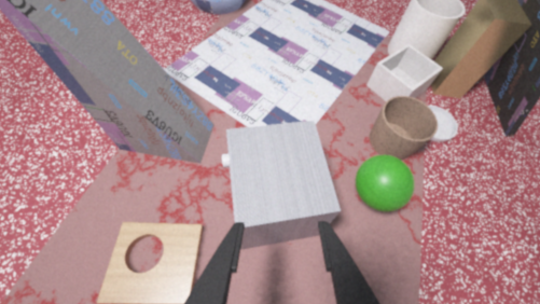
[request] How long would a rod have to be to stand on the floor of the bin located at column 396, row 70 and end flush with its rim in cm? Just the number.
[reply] 3.8
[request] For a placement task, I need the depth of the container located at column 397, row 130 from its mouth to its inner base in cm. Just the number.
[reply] 4.8
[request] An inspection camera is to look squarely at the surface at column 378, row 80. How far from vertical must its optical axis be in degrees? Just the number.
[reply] 90
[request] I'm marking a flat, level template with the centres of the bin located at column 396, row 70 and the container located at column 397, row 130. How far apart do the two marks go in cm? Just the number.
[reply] 9.6
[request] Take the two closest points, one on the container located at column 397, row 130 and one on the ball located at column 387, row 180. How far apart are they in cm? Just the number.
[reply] 1.9
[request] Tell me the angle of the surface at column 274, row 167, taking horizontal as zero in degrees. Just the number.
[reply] 0
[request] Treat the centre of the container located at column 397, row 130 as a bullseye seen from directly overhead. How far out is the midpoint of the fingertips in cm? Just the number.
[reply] 19.8
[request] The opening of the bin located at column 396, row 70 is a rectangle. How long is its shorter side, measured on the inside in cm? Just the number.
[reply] 5.0
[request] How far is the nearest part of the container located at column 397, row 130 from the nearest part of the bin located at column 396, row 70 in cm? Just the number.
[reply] 2.1
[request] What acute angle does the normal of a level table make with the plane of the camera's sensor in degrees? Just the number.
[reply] 61
